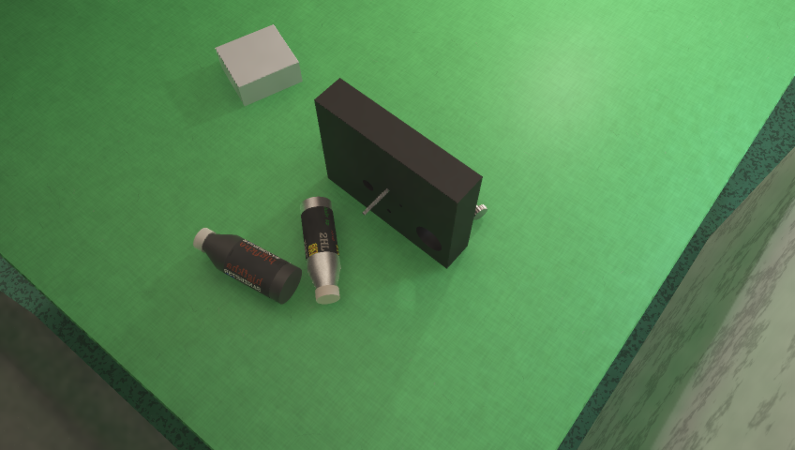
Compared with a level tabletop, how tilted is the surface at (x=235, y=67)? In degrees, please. roughly 0°
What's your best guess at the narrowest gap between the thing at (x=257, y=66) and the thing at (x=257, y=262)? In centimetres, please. roughly 22.3 cm
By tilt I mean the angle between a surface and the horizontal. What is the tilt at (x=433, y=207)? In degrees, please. roughly 90°
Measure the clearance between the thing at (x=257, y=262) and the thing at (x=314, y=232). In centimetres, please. roughly 0.7 cm
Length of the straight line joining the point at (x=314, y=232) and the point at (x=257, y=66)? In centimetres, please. roughly 29.4 cm
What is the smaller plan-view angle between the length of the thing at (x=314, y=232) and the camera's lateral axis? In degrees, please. roughly 80°
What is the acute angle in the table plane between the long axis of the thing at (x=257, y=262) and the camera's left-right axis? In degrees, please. roughly 29°
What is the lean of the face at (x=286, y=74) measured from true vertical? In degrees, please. roughly 0°
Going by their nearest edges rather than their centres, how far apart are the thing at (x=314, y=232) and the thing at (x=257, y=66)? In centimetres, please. roughly 21.3 cm
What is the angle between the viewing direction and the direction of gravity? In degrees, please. roughly 28°
